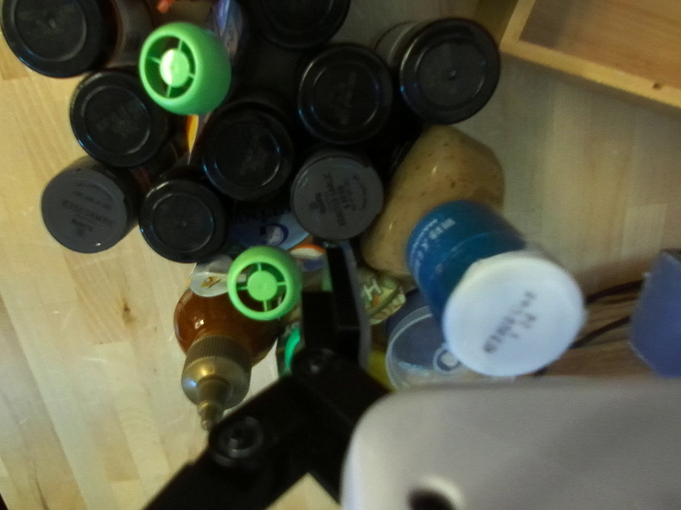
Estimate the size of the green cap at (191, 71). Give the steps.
True size ≈ 3.3 cm
Edges: (140, 50), (228, 87)
Size in the image = √((228 - 140)² + (87 - 50)²) = 95 px
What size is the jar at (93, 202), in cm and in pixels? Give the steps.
True size ≈ 4.7 cm
Edges: (56, 240), (124, 172)
Size in the image = √((124 - 56)² + (240 - 172)²) = 96 px
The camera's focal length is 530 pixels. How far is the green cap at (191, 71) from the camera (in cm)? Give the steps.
Distance from the camera = focal length · true size / size in the image = 530 · 3.3 / 95 = 18.4 cm
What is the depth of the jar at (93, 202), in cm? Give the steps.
Distance from the camera = focal length · true size / size in the image = 530 · 4.7 / 96 = 25.9 cm
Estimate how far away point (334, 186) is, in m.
0.240
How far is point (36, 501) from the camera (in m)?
0.470
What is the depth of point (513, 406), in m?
0.076
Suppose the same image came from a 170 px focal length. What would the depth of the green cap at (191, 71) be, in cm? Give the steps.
Distance from the camera = focal length · true size / size in the image = 170 · 3.3 / 95 = 5.9 cm
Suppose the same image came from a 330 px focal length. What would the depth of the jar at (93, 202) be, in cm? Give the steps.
Distance from the camera = focal length · true size / size in the image = 330 · 4.7 / 96 = 16.2 cm
